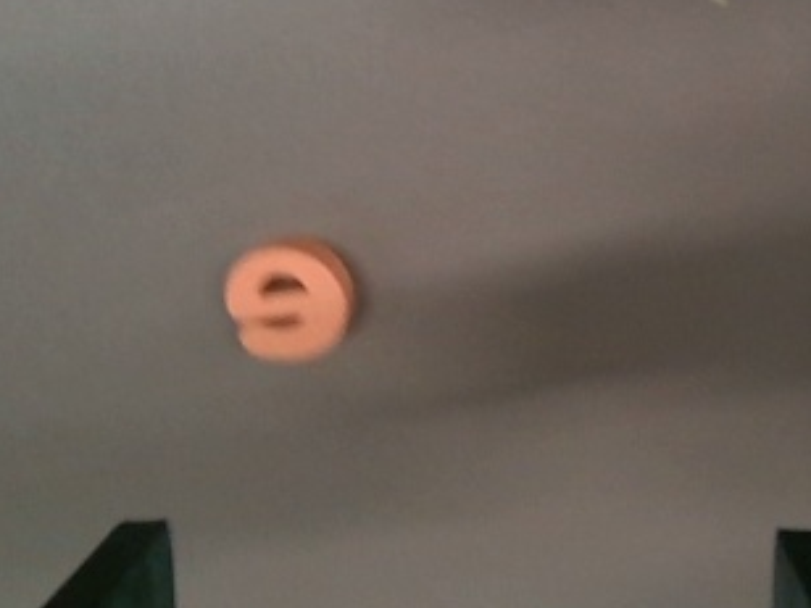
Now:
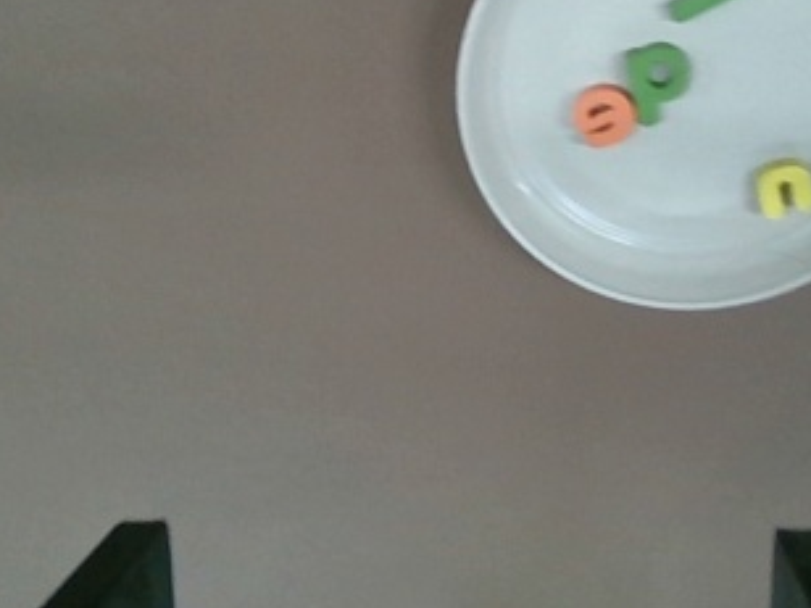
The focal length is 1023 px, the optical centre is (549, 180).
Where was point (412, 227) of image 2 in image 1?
out of view
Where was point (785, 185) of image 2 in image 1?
out of view
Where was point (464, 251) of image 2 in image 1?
out of view
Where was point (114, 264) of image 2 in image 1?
out of view
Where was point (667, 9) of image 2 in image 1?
out of view
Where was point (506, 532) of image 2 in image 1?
out of view
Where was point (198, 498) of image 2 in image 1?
out of view
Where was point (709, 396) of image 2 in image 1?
out of view
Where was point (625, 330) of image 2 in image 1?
out of view
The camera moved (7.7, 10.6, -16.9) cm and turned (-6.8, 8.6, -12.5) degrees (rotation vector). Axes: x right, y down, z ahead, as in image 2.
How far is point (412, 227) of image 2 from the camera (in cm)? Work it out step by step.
In image 1: out of view, so can't triangulate
Depth by eye: about 45.5 cm
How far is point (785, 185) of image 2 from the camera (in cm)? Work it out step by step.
In image 1: out of view, so can't triangulate
Depth by eye: about 44.4 cm
